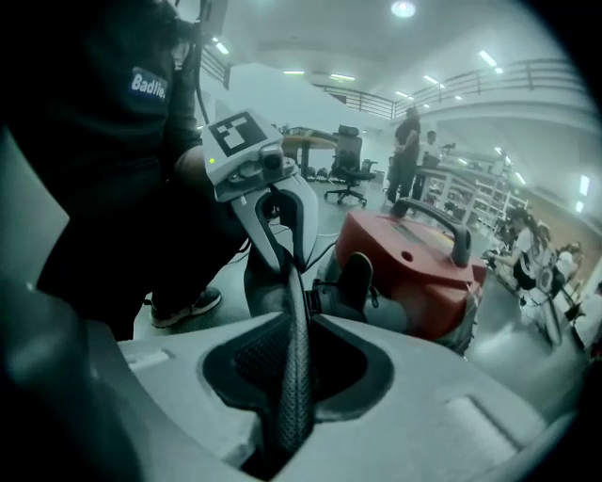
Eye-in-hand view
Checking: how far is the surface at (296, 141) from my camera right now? ~125.2 cm.
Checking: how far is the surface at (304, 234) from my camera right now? ~15.2 cm.
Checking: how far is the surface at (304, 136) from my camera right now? ~117.5 cm.
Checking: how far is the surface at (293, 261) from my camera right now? ~14.9 cm.
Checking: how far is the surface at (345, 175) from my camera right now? ~163.3 cm.
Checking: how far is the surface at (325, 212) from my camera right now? ~142.0 cm.
